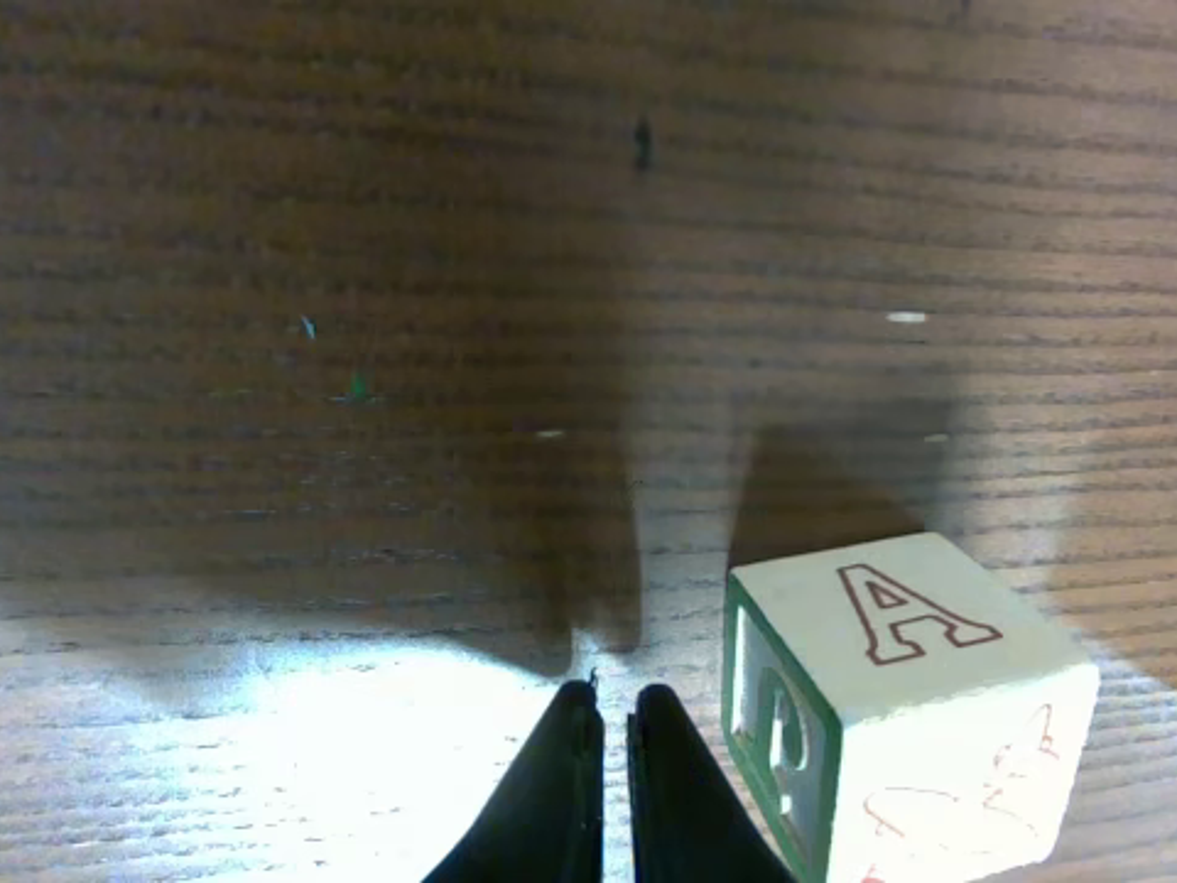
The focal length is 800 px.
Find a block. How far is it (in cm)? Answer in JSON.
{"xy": [908, 710], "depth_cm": 7.7}
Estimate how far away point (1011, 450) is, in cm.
10.9
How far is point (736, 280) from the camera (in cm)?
8.9
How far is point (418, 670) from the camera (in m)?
0.10
